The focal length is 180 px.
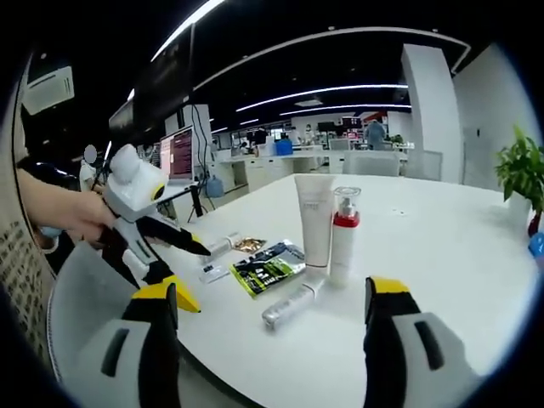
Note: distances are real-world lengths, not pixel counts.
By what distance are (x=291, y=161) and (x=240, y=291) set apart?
2917 mm

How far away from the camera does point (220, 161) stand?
145.00 inches

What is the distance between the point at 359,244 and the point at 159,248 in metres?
0.566

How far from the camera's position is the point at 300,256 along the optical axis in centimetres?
37.0

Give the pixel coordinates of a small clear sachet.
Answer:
(212, 272)

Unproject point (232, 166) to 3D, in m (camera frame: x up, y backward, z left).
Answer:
(0.878, -4.052, 0.884)

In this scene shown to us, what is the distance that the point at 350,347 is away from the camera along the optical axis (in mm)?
156

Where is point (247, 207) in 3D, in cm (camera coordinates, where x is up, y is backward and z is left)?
(-1.7, -72.0, 9.1)

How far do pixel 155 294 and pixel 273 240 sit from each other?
38.9 cm

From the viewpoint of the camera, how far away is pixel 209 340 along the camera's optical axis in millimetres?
193

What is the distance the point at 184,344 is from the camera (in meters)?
0.180

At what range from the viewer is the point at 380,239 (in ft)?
1.219

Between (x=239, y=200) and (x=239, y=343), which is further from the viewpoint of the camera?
(x=239, y=200)

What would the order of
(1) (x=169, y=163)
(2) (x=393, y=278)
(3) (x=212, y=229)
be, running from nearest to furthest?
1. (2) (x=393, y=278)
2. (3) (x=212, y=229)
3. (1) (x=169, y=163)

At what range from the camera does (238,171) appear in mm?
4125

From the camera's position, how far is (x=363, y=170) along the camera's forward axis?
3.779 ft

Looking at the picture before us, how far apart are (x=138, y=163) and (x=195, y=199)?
0.726 m

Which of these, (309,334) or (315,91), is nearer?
(309,334)
